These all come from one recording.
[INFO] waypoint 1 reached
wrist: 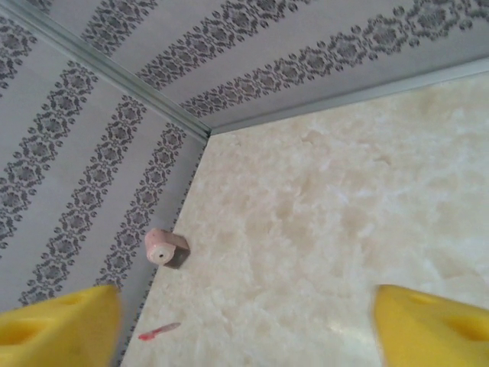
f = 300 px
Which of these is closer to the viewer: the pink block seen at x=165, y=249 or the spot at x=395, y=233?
the spot at x=395, y=233
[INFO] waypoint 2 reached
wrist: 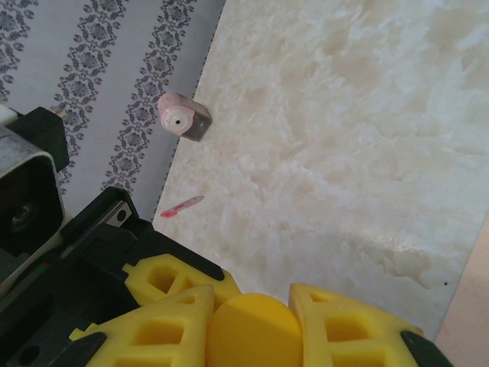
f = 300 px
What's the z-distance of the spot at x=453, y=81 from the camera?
10.3 inches
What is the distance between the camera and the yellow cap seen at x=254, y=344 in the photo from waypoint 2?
2.7 inches
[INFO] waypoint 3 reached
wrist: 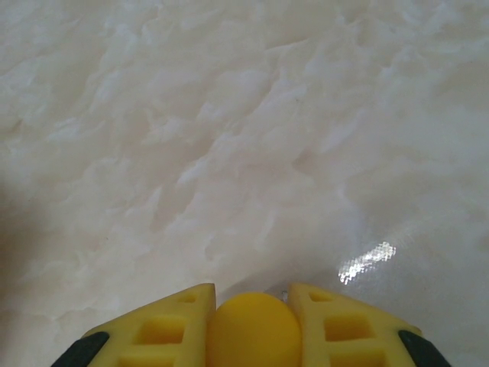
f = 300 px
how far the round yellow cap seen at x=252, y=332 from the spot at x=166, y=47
6.4 inches
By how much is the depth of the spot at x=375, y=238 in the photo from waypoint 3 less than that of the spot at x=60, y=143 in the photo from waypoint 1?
21.9 inches
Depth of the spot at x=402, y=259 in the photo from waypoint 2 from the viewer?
10.2 inches
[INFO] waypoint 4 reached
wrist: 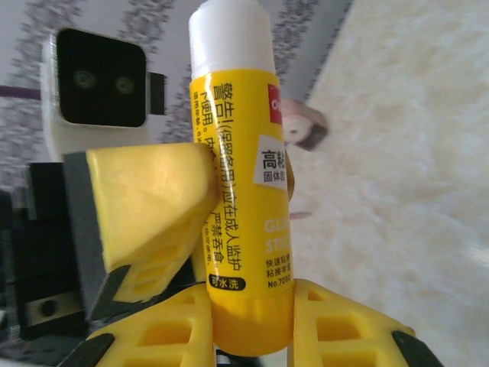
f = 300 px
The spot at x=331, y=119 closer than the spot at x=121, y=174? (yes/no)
no
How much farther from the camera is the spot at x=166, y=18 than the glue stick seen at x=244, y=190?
19.0 inches
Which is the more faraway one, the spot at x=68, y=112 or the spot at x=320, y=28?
the spot at x=320, y=28
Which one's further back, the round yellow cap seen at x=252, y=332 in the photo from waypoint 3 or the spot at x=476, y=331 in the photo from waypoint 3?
the spot at x=476, y=331 in the photo from waypoint 3
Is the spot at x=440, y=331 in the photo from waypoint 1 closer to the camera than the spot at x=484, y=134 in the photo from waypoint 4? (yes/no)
yes
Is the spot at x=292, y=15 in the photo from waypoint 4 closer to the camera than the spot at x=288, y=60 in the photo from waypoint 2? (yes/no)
no
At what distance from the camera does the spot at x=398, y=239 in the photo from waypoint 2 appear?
10.4 inches
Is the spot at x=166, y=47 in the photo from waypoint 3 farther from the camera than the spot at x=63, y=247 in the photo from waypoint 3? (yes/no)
yes
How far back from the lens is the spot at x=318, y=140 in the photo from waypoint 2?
14.2 inches
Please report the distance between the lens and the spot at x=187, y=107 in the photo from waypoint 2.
21.0 inches
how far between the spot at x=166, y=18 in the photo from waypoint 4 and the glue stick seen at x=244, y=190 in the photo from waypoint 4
23.5 inches
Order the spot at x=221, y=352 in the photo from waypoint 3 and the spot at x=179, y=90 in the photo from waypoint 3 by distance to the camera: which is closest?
the spot at x=221, y=352 in the photo from waypoint 3
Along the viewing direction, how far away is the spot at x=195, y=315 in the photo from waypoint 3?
2.8 inches
